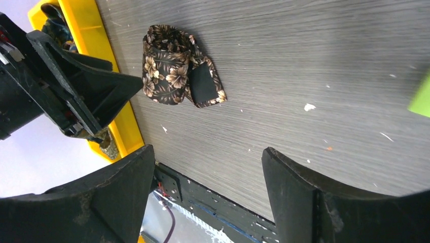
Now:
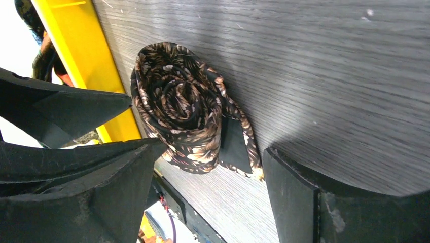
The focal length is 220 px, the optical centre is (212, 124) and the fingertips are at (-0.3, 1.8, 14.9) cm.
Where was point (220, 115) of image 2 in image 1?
[190, 55]
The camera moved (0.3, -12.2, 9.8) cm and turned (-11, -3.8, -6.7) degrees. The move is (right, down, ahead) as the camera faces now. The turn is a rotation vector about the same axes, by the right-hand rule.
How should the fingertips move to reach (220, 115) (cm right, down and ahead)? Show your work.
In image 1: (190, 55)
Lens distortion: small
With the camera's turn undone = (190, 55) rotated by (11, 3.8, 6.7) degrees = (215, 4)
Parallax in y = 4 − 115 = -111 px
Pixels from centre = 4 − 124 = -120 px
Depth = (focal length × move down − pixels from centre × move ahead) ÷ parallax = (220 × (-12.2) − (-120) × 9.8) ÷ (-111) = (-2684 − (-1176)) ÷ (-111) = -1508 ÷ (-111) = 13.6 cm
Right of the camera = (x − centre x) × depth ÷ focal length = (220 − 212) × 13.6 ÷ 220 = 0.5 cm
Down from the camera = (y − centre y) × depth ÷ focal length = (115 − 124) × 13.6 ÷ 220 = -0.6 cm
From the fingertips = (right, down, depth) − fingertips = (0.5, -0.6, 13.6) − (-0.3, 1.8, 14.9) = (0.8, -2.4, -1.3) cm
Would closing now pinch that exact spot? no
